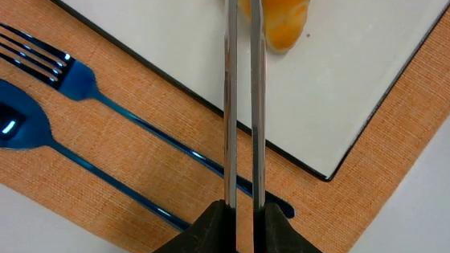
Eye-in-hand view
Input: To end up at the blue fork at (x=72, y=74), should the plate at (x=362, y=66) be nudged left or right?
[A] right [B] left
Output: [B] left
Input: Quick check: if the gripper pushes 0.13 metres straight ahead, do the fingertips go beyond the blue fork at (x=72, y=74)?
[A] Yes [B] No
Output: [A] Yes
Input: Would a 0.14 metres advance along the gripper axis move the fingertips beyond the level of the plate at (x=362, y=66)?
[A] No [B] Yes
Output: [B] Yes
